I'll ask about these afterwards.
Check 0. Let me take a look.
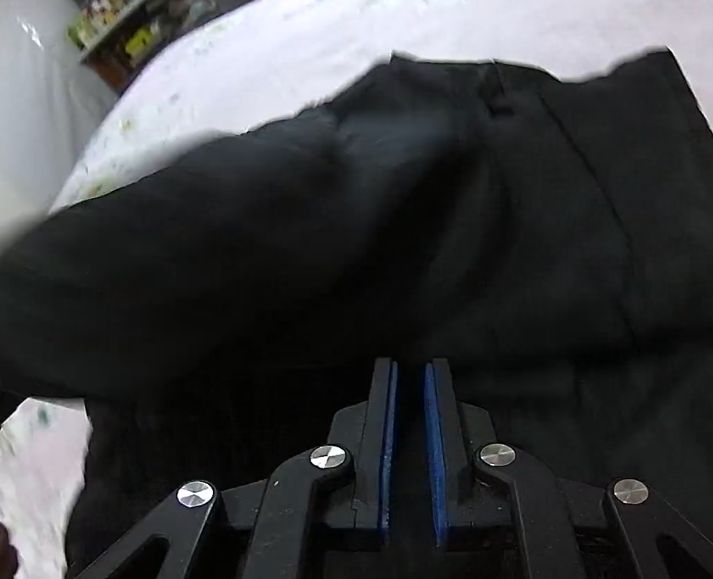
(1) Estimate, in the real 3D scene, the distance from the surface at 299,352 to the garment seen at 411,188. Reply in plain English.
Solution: Straight-line distance, the surface at 299,352 to the garment seen at 411,188: 8.2 cm.
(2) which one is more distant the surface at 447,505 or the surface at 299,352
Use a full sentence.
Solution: Looking at the surface at 447,505 and the surface at 299,352, the one further back is the surface at 299,352.
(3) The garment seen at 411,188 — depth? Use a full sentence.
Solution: From the lens, the garment seen at 411,188 is about 17.2 cm away.
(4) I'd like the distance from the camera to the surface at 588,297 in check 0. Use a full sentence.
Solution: The depth of the surface at 588,297 in check 0 is 15.6 cm.
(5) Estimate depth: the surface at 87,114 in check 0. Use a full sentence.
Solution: The surface at 87,114 in check 0 lies at roughly 140.6 cm from the camera.
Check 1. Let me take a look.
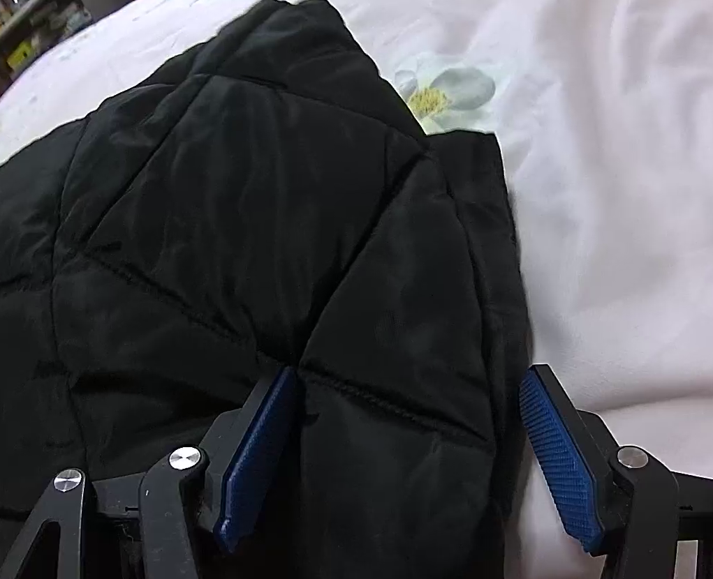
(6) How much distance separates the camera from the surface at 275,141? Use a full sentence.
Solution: The distance from the camera to the surface at 275,141 is 12.8 cm.
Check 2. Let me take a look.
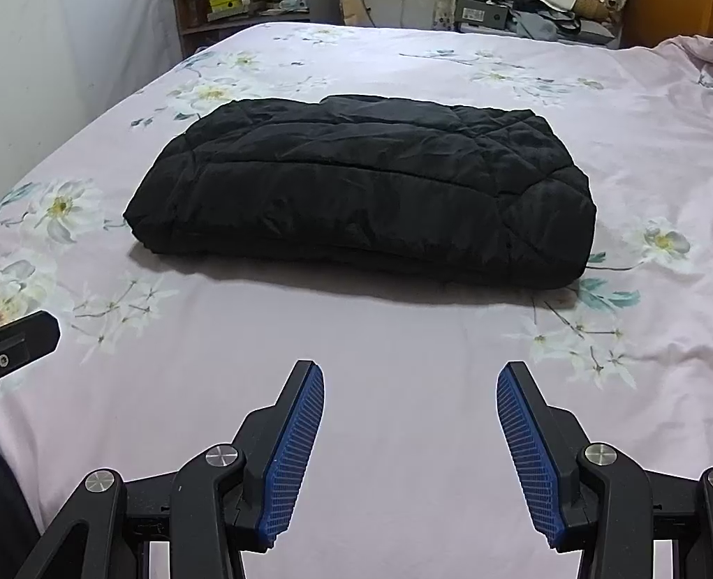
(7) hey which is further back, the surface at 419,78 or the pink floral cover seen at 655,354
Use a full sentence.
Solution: Out of the surface at 419,78 and the pink floral cover seen at 655,354, the one further from the camera is the surface at 419,78.
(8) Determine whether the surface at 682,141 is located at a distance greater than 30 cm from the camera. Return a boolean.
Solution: True
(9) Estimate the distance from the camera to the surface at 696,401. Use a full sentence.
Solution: Measured from the camera, the surface at 696,401 is 28.1 cm away.
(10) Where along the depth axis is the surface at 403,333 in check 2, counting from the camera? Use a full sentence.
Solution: Along the camera's viewing axis, the surface at 403,333 in check 2 is 37.5 cm out.
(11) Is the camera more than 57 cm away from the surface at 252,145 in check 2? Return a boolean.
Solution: False
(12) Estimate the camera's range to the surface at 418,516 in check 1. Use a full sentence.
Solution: From the look of it, the surface at 418,516 in check 1 is 9.2 cm from the camera.
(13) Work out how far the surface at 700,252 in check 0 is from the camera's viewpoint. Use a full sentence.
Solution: The distance between the lens and the surface at 700,252 in check 0 is 13.6 cm.
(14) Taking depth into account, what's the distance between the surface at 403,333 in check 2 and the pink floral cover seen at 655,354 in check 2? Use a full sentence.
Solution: The Euclidean distance from the surface at 403,333 in check 2 to the pink floral cover seen at 655,354 in check 2 measures 24.0 cm.
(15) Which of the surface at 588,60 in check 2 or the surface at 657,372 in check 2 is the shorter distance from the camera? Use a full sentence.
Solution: Comparing how far the surface at 588,60 in check 2 and the surface at 657,372 in check 2 are from the camera, the nearer is the surface at 657,372 in check 2.
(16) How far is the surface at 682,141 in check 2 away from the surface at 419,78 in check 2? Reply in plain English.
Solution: Straight-line distance, the surface at 682,141 in check 2 to the surface at 419,78 in check 2: 54.4 cm.
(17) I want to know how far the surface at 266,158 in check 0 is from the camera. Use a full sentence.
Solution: The surface at 266,158 in check 0 appears at a camera distance of 16.6 cm.
